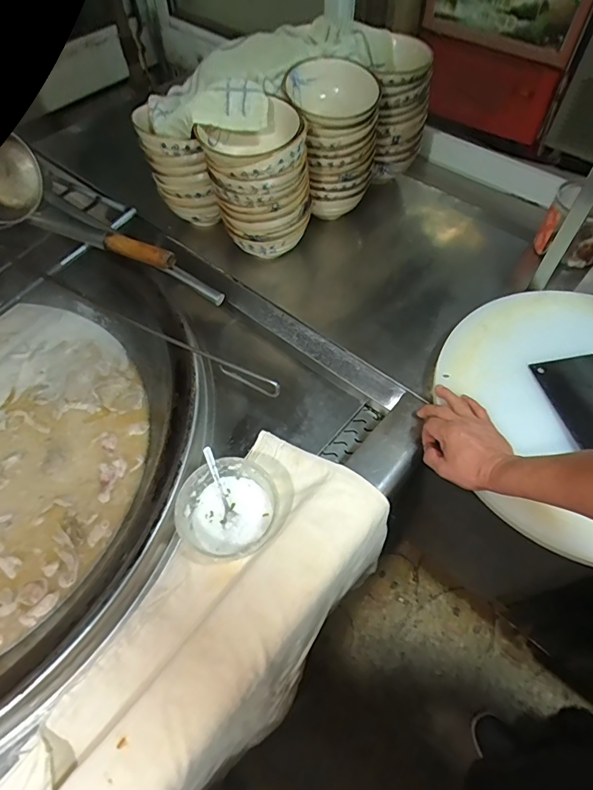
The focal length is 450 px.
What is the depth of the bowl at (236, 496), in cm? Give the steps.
Endpoints: (255, 462), (201, 555)
True size ≈ 15.4 cm
Size in pixels = sqrt((255 - 201)^2 + (555 - 462)^2) = 108 px
Distance = focal length * true size / size in pixels = 450 * 15.4 / 108 = 64.2 cm
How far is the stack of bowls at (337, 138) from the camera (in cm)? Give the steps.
Endpoints: (313, 58), (348, 213)
True size ≈ 30.5 cm
Size in pixels = sqrt((348 - 313)^2 + (213 - 58)^2) = 159 px
Distance = focal length * true size / size in pixels = 450 * 30.5 / 159 = 86.3 cm
